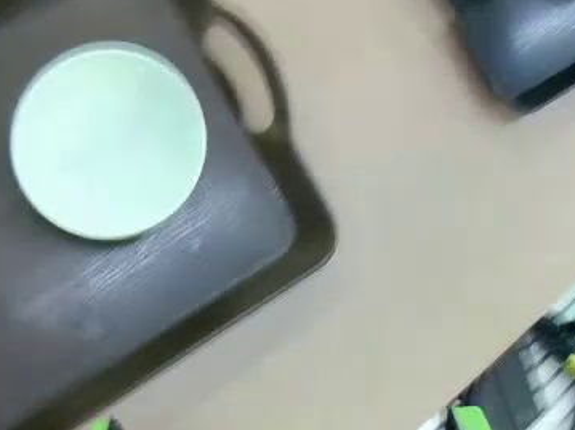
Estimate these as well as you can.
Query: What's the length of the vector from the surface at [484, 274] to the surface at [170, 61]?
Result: 306 millimetres.
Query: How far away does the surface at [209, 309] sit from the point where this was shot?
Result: 384 millimetres.
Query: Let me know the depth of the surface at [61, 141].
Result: 325 millimetres.
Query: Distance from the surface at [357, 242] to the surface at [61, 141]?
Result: 226 millimetres.
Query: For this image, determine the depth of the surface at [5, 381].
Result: 333 millimetres.
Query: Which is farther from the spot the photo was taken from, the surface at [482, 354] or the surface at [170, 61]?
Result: The surface at [482, 354].
